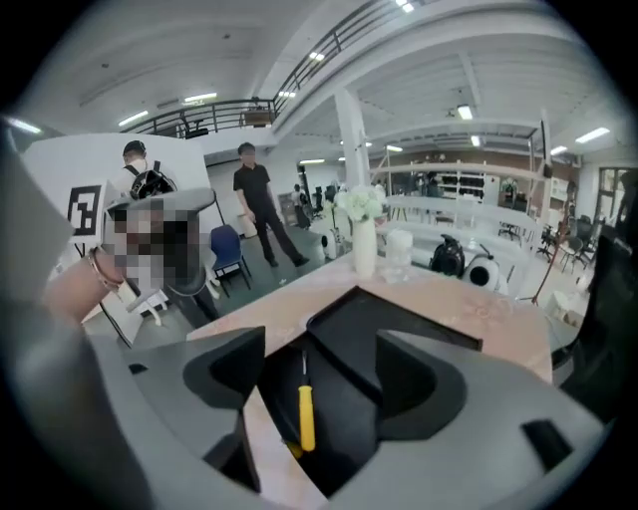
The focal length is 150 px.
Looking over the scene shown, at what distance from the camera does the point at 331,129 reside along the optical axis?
11.159 ft

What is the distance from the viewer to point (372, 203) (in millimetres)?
357

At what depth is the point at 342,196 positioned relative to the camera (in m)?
0.374

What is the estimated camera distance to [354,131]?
5.243ft

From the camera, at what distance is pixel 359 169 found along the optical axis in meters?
1.824

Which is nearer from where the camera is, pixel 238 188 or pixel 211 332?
pixel 211 332

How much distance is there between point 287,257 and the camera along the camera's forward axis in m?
2.612

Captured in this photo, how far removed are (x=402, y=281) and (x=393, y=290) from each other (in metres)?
0.047

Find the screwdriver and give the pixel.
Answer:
(306, 413)

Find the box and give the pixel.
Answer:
[363,318]

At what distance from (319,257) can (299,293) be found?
196.5 centimetres

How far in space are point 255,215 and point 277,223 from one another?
317 mm

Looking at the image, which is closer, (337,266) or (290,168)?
(337,266)

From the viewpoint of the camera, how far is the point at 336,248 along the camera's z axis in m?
2.120

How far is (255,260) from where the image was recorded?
2.722 m

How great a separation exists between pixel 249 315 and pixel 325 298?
23.1 cm

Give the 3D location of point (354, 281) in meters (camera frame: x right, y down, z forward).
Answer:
(0.107, 0.083, 0.476)

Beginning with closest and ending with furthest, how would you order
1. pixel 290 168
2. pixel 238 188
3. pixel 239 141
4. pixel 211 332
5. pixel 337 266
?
pixel 211 332 → pixel 337 266 → pixel 238 188 → pixel 239 141 → pixel 290 168

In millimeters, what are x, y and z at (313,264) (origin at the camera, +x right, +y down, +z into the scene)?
(-120, 129, 2247)
